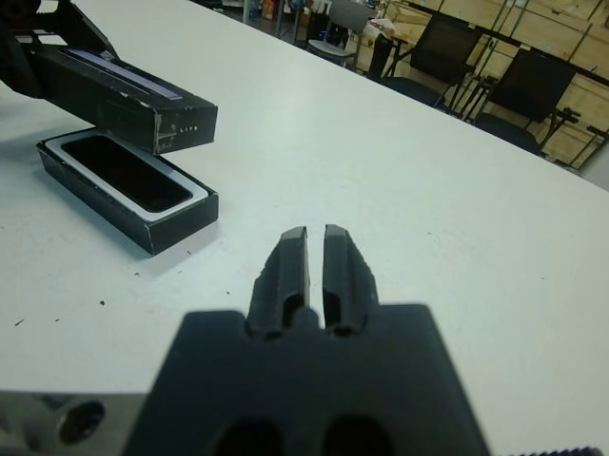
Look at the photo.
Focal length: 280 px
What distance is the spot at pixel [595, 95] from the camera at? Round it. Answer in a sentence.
The spot at pixel [595, 95] sits about 73in away.
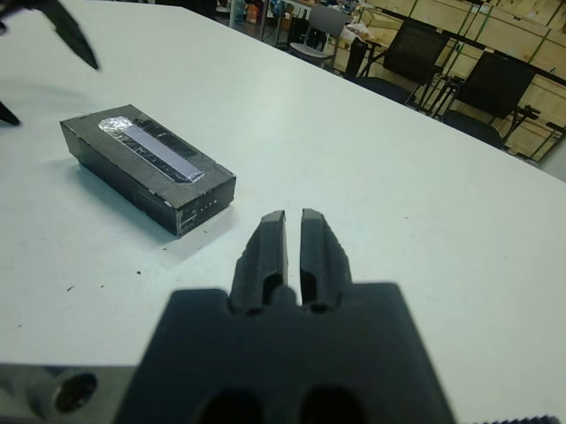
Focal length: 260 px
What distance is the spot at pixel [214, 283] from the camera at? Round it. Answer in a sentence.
The spot at pixel [214, 283] sits about 6in away.
